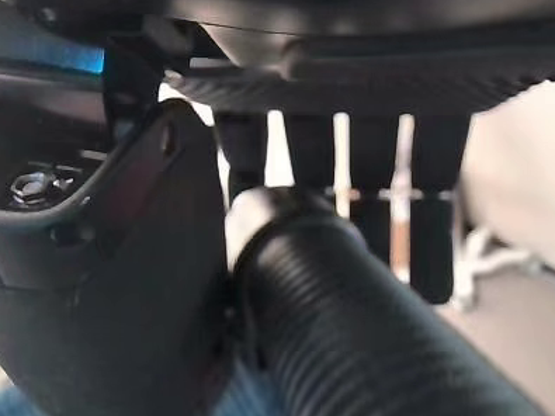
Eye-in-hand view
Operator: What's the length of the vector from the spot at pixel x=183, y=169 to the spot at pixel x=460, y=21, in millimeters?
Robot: Straight line: 44 millimeters.
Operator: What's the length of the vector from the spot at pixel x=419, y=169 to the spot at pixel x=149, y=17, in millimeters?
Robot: Straight line: 87 millimeters.
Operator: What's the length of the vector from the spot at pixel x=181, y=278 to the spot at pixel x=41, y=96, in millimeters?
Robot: Straight line: 32 millimeters.
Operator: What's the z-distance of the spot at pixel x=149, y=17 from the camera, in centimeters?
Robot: It's 6.1 centimeters away.
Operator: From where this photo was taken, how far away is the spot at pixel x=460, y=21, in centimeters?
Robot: Depth: 5.3 centimeters.
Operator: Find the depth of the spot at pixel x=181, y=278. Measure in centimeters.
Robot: Close to 7.2 centimeters.
